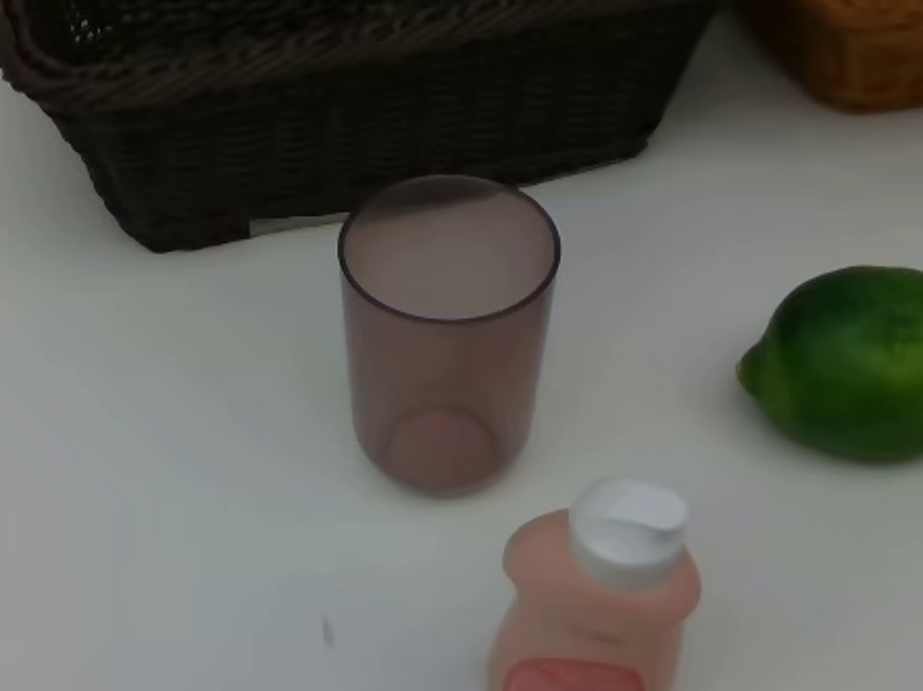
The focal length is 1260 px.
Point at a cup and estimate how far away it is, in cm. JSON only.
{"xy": [448, 329], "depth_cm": 37.3}
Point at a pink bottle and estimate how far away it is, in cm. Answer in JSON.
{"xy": [596, 631], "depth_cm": 33.1}
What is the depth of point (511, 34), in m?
0.470
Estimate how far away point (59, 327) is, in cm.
52.2
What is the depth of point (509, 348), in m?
0.387
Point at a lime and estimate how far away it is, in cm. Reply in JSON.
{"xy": [878, 363], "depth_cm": 42.1}
